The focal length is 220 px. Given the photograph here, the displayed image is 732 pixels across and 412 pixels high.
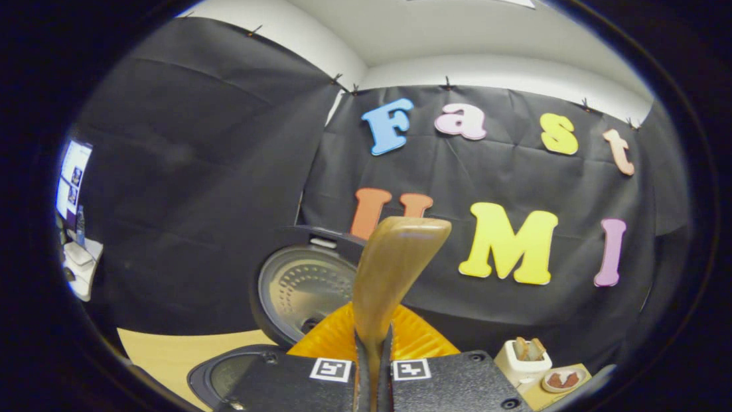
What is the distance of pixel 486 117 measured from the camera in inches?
31.06

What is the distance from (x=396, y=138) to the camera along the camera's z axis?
920 millimetres

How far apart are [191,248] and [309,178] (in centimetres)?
61.9

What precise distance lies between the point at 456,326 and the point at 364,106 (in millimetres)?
1229

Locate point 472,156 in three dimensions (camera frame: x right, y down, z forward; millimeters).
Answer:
(426, -232, 763)

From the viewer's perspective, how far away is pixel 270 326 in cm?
21.9

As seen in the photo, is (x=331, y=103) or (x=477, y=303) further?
(x=331, y=103)

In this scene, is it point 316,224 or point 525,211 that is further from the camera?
point 316,224

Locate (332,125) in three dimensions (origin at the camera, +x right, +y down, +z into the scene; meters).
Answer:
(-0.178, -0.485, 1.045)

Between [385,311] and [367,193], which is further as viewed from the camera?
[367,193]

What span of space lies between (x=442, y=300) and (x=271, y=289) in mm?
589

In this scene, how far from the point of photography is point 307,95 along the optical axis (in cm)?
93.6

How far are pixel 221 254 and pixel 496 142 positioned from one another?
1203 millimetres

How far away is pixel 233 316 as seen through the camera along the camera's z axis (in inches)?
25.31

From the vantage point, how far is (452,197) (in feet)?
2.44

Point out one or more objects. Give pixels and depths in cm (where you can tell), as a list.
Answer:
- chopstick holder (523, 359)
- wooden spoon (389, 273): 8.1 cm

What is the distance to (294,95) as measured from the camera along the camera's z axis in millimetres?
882

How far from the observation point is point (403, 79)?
117.6 cm
